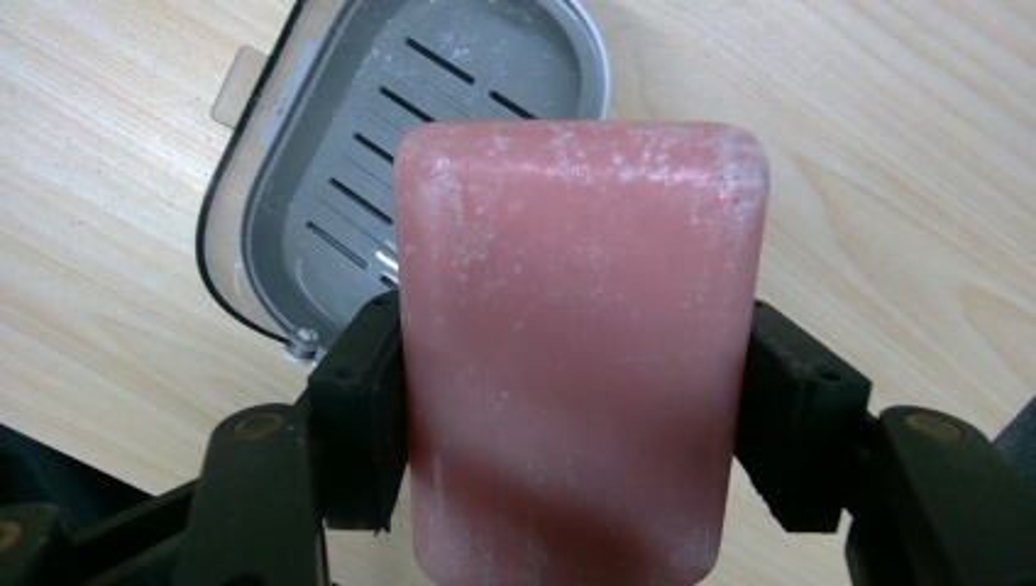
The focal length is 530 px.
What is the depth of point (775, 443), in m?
0.076
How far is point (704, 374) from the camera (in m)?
0.075
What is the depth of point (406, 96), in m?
0.162
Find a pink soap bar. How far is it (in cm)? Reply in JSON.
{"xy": [580, 225], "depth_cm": 7.0}
